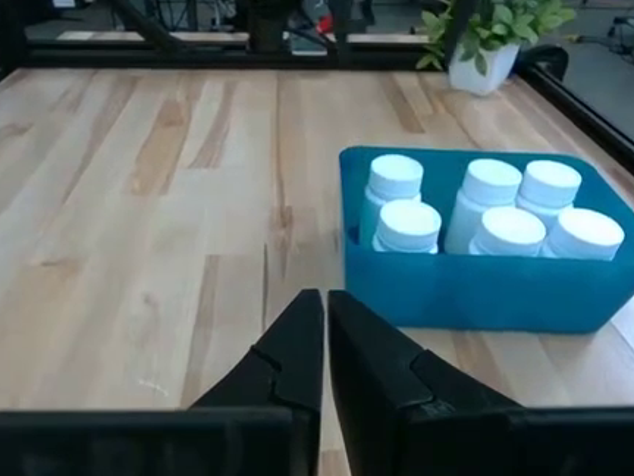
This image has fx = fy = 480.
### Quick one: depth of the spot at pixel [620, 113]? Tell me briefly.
Maybe 2759 millimeters.

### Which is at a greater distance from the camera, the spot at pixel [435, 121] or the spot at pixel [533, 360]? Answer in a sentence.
The farther one is the spot at pixel [435, 121].

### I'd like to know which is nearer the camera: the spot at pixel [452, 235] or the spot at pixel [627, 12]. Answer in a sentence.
It's the spot at pixel [452, 235].

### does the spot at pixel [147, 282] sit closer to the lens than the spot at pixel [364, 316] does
no

